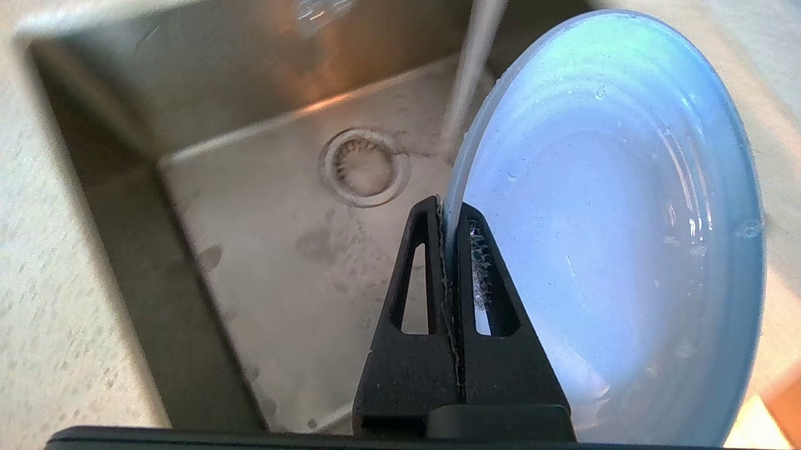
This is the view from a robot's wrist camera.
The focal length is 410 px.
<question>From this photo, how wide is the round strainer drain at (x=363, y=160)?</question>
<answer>Approx. 11 cm</answer>
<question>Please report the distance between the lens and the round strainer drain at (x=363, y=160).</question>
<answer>Approx. 53 cm</answer>
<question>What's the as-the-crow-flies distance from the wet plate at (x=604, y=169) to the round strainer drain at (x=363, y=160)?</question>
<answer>Approx. 37 cm</answer>
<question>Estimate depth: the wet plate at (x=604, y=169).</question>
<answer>Approx. 20 cm</answer>
